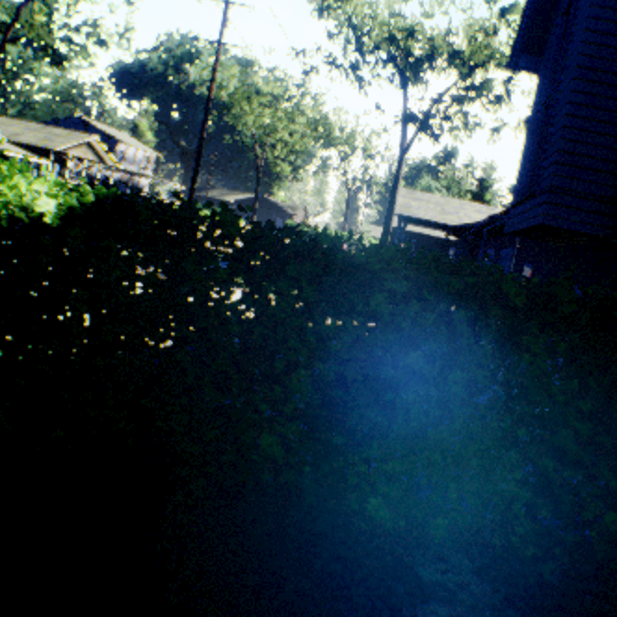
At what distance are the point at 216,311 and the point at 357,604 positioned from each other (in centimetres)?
220

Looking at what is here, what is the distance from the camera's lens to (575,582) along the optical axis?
4.47 meters

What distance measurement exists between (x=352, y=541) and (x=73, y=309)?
2751 millimetres

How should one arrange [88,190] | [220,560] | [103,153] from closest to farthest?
[220,560], [88,190], [103,153]

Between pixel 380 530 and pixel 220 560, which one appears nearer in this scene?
pixel 220 560

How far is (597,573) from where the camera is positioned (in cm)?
466

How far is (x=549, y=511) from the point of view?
4.26 m

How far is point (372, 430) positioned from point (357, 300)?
1.01m

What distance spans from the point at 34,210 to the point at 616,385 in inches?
184

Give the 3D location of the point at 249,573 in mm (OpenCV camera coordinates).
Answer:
(-340, 1682, 3969)

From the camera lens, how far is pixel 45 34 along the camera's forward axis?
3825 cm

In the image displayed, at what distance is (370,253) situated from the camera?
189 inches

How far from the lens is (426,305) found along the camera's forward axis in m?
4.30

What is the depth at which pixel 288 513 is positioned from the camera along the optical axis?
4757mm

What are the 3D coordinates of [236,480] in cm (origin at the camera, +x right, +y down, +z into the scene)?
(-57, 146, 529)

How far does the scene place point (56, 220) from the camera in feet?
15.7

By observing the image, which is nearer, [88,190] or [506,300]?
[506,300]

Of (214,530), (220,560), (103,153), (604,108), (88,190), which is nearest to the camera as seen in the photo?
(220,560)

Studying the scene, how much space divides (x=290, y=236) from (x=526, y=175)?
21.3 feet

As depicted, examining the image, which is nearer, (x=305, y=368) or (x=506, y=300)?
(x=506, y=300)

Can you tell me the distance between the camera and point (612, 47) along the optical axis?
741cm

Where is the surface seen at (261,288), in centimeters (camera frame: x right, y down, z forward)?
(-34, -16, 472)

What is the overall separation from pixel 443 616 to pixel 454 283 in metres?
2.22
